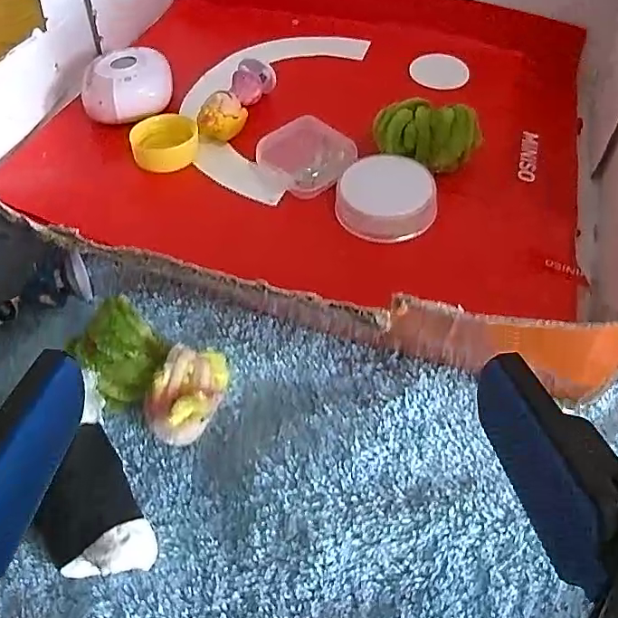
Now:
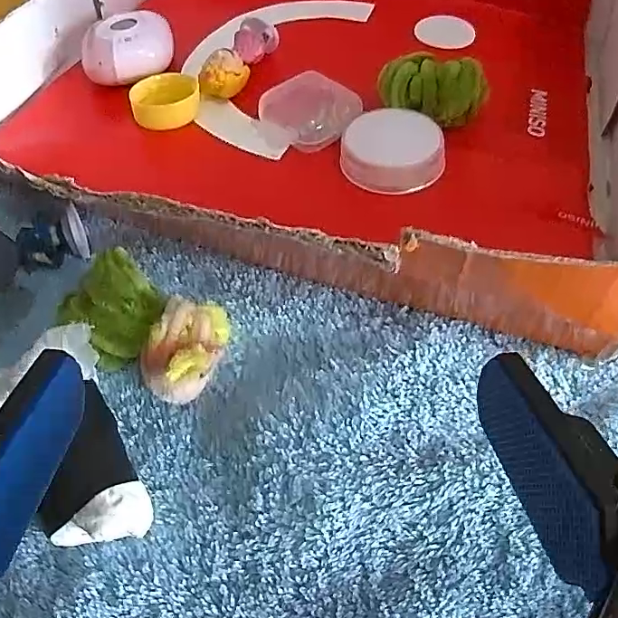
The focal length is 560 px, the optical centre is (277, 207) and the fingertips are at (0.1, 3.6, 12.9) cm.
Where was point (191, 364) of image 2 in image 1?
[192, 410]
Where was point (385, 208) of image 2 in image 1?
[379, 257]
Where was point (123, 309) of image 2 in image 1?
[127, 357]
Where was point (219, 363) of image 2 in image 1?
[219, 406]
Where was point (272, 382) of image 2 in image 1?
[269, 426]
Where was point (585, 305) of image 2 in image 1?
[567, 359]
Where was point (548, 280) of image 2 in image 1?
[531, 338]
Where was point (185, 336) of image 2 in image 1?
[186, 383]
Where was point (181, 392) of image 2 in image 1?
[183, 435]
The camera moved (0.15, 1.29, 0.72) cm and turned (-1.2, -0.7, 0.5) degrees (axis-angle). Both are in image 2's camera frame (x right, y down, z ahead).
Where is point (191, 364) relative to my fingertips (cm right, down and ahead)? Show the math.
In image 1: (192, 410)
Lens distortion: too large to triangulate
Depth by eye ≈ 14.9 cm
Right of the camera ≈ -2.4 cm
Down from the camera ≈ 4.3 cm
From the fingertips = (right, down, depth) - fingertips = (-2.4, 4.3, 14.9) - (0.1, 3.6, 12.9) = (-2.5, 0.7, 2.0) cm
Would the fingertips close on that exact spot? no
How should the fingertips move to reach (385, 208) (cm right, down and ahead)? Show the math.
In image 1: (379, 257)
Lens distortion: small
Corrected for the turn = (379, 257) rotated by (1.2, 0.7, -0.5) degrees = (386, 244)
Parallax in y = 244 - 208 = 36 px
Pixels from centre = 244 - 207 = 37 px
Depth = (focal length × move down - pixels from centre × move ahead) / parallax = (560 × 1.29 - 37 × 0.72) / 36 = (722.4 - 26.64) / 36 = 695.76 / 36 = 19.3 cm
Right of the camera = (x - centre x) × depth / focal length = (385 - 277) × 19.3 / 560 = 3.7 cm
Down from the camera = (y - centre y) × depth / focal length = (208 - 207) × 19.3 / 560 = 0.0 cm
From the fingertips = (right, down, depth) - fingertips = (3.7, 0.0, 19.3) - (0.1, 3.6, 12.9) = (3.6, -3.6, 6.4) cm
Would the fingertips close on that exact spot? no
